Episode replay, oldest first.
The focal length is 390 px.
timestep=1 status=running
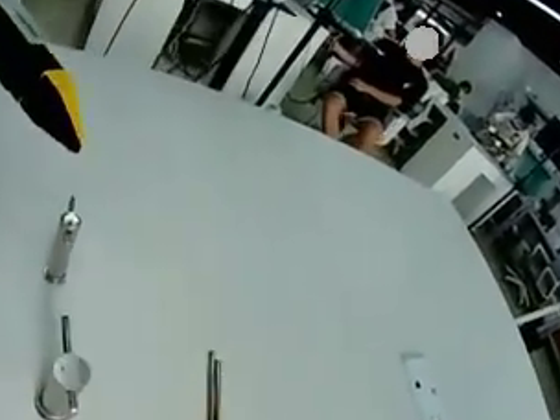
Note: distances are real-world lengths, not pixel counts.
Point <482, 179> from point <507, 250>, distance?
1.52 meters

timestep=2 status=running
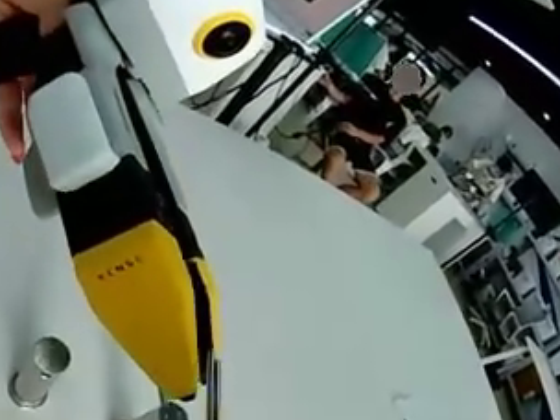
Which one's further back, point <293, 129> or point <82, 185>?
point <293, 129>

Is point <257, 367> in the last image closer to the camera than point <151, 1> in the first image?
yes

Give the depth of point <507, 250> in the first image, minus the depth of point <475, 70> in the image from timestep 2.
-0.99 meters

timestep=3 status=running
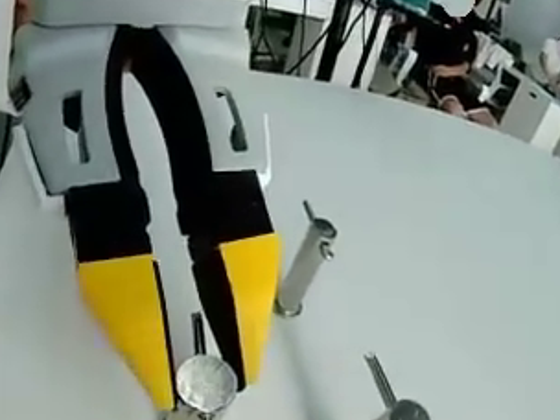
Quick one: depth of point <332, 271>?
0.25 meters

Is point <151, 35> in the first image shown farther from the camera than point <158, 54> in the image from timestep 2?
yes

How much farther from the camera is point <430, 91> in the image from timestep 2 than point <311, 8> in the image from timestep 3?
3.80 meters

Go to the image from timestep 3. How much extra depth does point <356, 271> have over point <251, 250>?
0.14 meters

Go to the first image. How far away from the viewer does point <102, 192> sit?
0.32 meters

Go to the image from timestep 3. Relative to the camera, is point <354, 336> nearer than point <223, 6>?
no

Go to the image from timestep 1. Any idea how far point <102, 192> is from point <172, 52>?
2.41 meters

